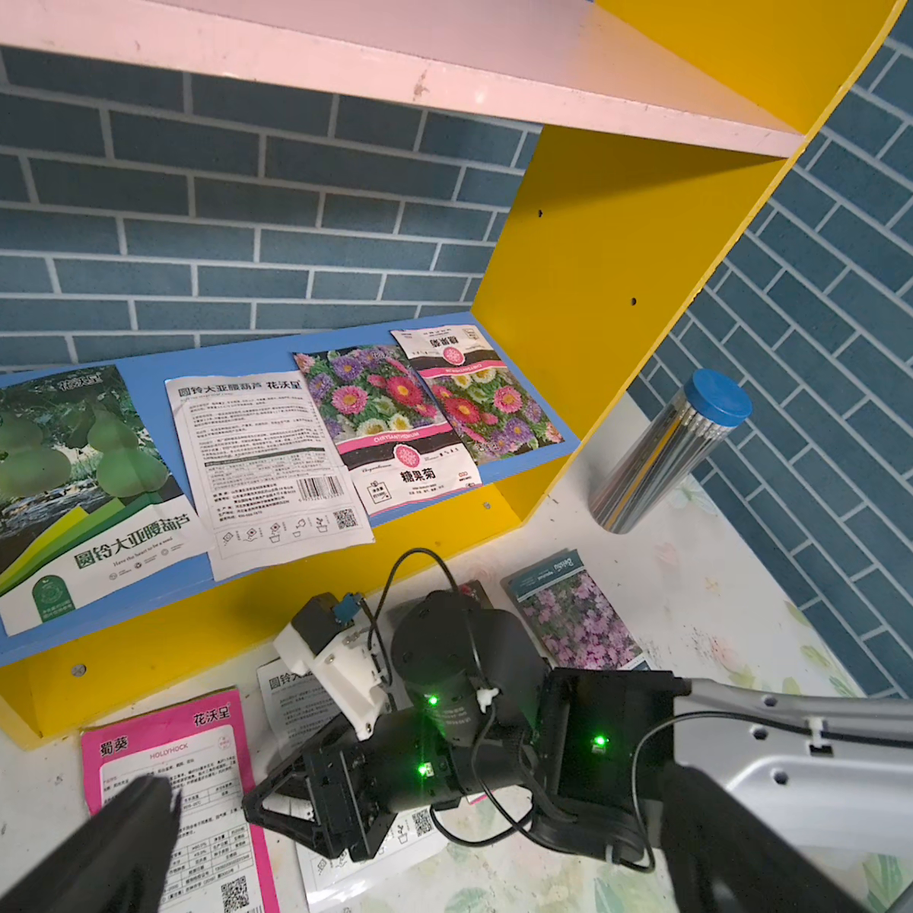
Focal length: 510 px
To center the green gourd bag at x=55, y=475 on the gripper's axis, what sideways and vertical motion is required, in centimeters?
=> left by 22.6 / down by 5.0
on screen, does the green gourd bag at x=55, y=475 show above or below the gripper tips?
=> above
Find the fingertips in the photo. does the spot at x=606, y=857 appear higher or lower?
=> lower
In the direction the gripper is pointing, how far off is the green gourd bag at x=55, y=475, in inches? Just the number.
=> 9.0
